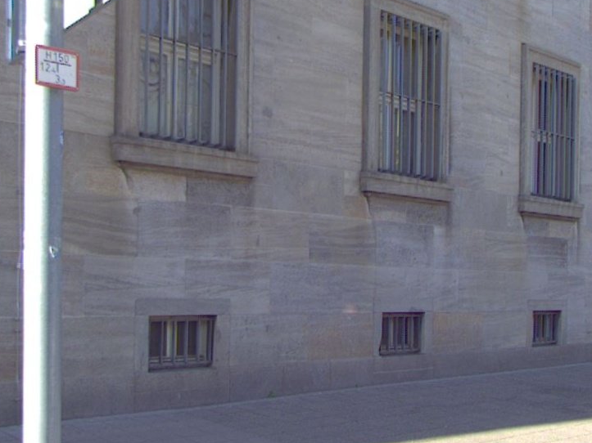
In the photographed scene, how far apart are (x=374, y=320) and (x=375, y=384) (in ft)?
2.46

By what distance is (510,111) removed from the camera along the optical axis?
39.3 ft

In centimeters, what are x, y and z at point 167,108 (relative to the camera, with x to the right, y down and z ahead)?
(-131, -111, 840)

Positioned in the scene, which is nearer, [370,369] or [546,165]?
[370,369]

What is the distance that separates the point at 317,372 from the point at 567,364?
5.02 m

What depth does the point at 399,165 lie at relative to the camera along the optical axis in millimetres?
10418

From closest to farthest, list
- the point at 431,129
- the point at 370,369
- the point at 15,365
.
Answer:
the point at 15,365 < the point at 370,369 < the point at 431,129

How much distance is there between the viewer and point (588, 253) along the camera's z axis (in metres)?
13.3

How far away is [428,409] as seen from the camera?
8.29 m

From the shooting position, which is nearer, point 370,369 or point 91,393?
point 91,393

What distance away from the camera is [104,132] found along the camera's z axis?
25.0 feet

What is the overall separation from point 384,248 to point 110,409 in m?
4.10

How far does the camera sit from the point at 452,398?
896cm

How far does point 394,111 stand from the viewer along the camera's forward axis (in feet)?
34.4

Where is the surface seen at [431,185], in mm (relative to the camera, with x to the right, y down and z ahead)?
(1747, -431, 10593)

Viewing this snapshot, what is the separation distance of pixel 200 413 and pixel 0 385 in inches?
73.2

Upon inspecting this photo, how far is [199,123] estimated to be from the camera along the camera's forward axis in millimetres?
8634

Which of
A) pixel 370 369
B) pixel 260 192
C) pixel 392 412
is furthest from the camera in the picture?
pixel 370 369

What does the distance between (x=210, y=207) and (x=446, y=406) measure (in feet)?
10.4

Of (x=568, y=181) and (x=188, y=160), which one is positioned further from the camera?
(x=568, y=181)

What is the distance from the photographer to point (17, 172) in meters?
7.04

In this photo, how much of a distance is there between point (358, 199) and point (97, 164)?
135 inches

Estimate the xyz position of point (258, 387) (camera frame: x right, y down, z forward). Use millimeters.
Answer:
(-410, 1734, 8684)
